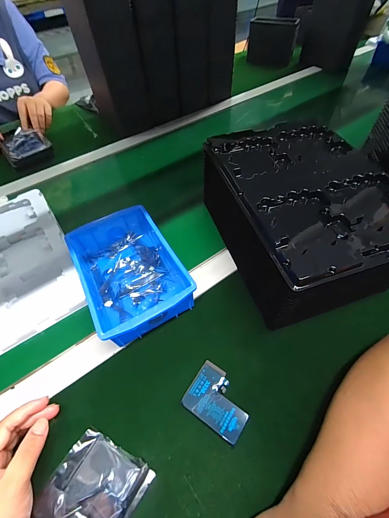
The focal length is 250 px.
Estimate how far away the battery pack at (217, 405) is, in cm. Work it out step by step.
Edges: (193, 380), (246, 423)
Physical span ≈ 8.3 cm
Apparent span = sqrt((246 - 193)^2 + (423 - 380)^2) = 68 px
Distance from the camera = focal length * physical span / apparent span = 250 * 8.3 / 68 = 30.5 cm
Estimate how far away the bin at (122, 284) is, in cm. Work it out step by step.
Edges: (93, 221), (154, 329)
Physical span ≈ 18.8 cm
Apparent span = sqrt((154 - 93)^2 + (329 - 221)^2) = 124 px
Distance from the camera = focal length * physical span / apparent span = 250 * 18.8 / 124 = 37.9 cm
